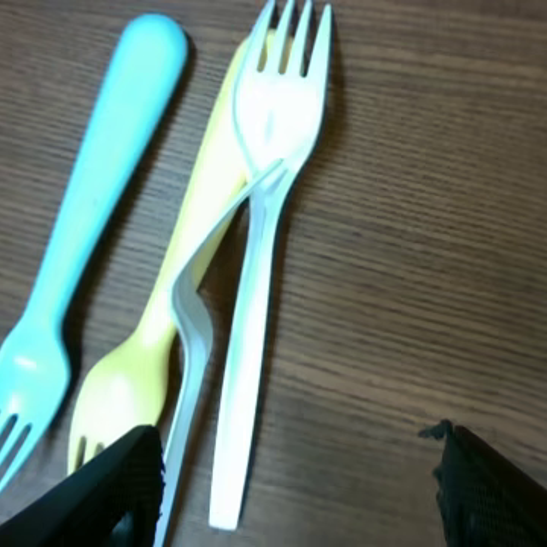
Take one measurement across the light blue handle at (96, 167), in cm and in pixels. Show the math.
Real size ≈ 1.7 cm
Edge pixels: (76, 159), (128, 180)
Size in pixels = √((128 − 76)² + (180 − 159)²) = 56 px
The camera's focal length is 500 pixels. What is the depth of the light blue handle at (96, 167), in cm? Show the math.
Depth = focal length × real size / size in pixels = 500 × 1.7 / 56 = 15.2 cm
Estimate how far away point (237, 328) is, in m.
0.151
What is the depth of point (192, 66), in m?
0.159
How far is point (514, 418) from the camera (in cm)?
15.1
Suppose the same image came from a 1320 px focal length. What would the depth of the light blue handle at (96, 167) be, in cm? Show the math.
Depth = focal length × real size / size in pixels = 1320 × 1.7 / 56 = 40.1 cm
